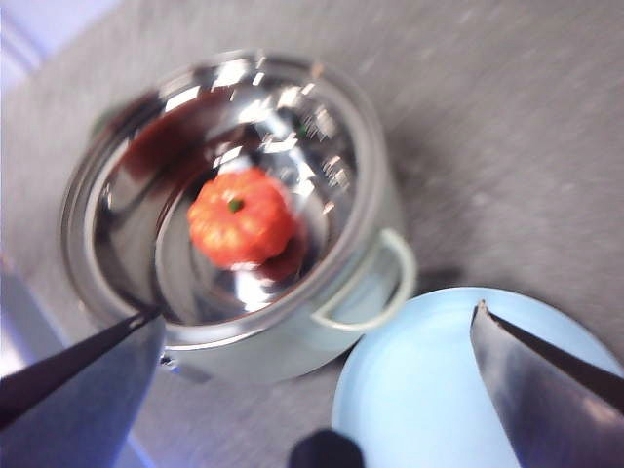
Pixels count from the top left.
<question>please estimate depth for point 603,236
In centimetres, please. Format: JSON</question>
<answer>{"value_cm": 35.2}</answer>
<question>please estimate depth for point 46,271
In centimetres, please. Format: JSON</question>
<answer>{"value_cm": 48.6}</answer>
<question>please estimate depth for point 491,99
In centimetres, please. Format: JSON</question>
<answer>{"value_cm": 43.7}</answer>
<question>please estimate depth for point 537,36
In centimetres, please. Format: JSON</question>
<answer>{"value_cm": 45.7}</answer>
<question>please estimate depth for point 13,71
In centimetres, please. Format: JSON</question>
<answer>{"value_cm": 70.6}</answer>
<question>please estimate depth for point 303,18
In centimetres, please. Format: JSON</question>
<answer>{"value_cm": 57.3}</answer>
